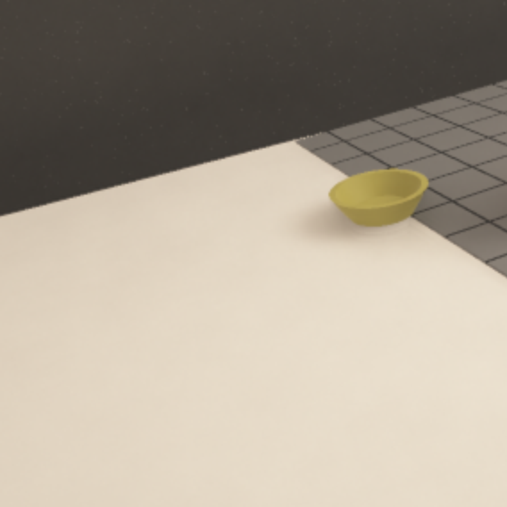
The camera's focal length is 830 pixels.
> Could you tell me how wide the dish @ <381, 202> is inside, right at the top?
2.5 inches
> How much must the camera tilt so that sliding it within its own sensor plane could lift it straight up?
25°
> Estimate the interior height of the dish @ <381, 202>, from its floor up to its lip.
0.6 inches
